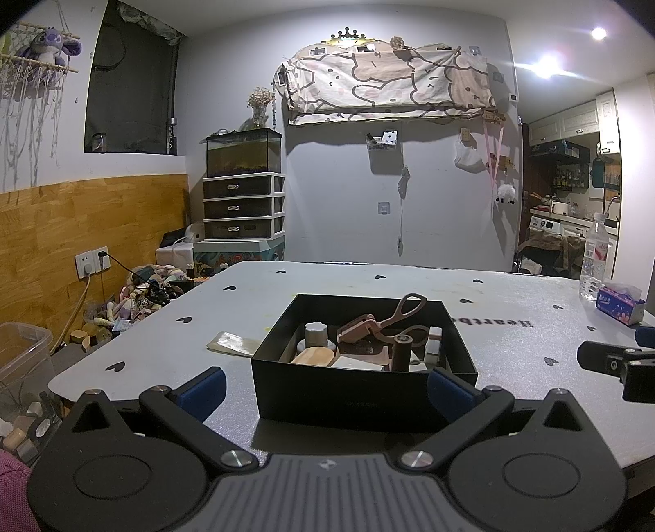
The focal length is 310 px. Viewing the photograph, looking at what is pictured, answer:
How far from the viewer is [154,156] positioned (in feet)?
3.74

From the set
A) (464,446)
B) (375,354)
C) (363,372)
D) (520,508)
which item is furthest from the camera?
(375,354)

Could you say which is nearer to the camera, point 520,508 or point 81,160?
point 520,508

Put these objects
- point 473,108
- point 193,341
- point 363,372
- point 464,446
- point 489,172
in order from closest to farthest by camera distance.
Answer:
point 464,446
point 363,372
point 193,341
point 473,108
point 489,172

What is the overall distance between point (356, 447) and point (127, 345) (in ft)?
1.17

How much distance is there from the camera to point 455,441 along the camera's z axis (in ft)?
0.21

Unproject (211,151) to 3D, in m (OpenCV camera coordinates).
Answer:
(-0.510, -0.651, 1.166)

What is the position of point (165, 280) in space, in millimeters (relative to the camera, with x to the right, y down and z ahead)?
(-613, -69, 1049)

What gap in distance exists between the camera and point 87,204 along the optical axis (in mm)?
807

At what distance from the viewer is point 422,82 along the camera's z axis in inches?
41.08

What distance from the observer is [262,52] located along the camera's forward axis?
112.2 cm

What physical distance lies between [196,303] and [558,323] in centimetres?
69.7

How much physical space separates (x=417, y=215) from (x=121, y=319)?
1260mm

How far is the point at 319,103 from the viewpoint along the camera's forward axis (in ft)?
3.78

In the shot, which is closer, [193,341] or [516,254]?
[193,341]

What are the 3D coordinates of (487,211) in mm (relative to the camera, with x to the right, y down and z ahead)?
(730, -397, 1215)

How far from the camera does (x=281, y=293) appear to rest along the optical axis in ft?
2.02

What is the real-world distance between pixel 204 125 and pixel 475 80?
132.5 centimetres

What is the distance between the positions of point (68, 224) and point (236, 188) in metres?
0.69

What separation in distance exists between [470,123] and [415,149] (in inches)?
11.64

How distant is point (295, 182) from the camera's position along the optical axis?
1342 mm

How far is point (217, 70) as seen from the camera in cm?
118.1
